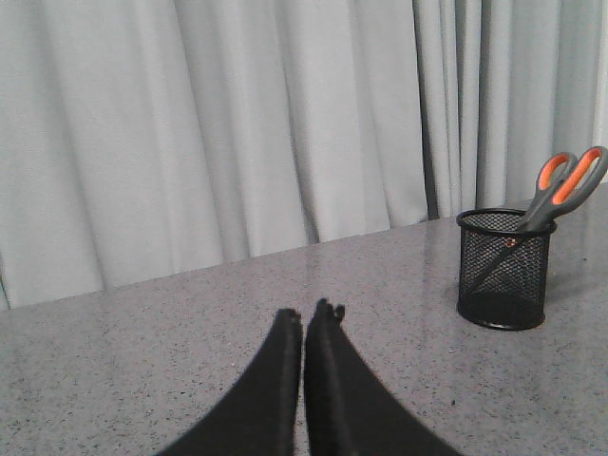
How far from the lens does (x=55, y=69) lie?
558 millimetres

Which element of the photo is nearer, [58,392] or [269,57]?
[58,392]

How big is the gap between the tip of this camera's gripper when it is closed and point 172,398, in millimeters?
313

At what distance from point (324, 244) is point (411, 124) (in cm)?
25.6

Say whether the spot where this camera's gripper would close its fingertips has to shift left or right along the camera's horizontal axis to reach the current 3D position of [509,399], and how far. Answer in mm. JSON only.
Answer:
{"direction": "right", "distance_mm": 155}

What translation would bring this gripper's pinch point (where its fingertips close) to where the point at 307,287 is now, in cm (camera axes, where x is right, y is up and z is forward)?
(0.4, -6.4, 46.0)

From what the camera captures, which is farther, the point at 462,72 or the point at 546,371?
the point at 462,72

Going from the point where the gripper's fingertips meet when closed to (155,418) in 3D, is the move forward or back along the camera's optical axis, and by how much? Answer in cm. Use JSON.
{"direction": "forward", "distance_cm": 24.5}

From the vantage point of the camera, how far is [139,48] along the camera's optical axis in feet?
1.859

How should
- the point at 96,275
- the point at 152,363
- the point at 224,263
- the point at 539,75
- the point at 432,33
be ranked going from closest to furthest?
the point at 152,363, the point at 96,275, the point at 224,263, the point at 432,33, the point at 539,75

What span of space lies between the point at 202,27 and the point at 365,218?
1.201 feet

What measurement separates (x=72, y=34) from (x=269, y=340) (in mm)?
587

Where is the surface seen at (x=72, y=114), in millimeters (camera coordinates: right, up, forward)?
(-283, 115, 577)

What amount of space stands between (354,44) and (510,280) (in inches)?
15.74

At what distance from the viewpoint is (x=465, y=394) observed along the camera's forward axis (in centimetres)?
36.6

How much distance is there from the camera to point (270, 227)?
68.9 cm

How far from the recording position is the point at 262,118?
2.123 feet

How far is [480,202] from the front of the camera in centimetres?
89.9

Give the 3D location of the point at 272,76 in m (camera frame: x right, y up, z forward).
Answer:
(-0.045, 0.184, 0.650)

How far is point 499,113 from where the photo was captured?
840mm

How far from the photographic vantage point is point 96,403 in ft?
1.263

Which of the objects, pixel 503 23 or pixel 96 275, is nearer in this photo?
pixel 96 275

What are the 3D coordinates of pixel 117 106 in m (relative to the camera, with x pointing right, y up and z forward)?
(-0.235, 0.128, 0.592)

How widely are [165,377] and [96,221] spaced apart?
27.6 centimetres

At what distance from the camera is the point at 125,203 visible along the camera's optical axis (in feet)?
2.000

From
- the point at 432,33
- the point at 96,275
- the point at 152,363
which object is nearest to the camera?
the point at 152,363

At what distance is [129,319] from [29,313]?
132 mm
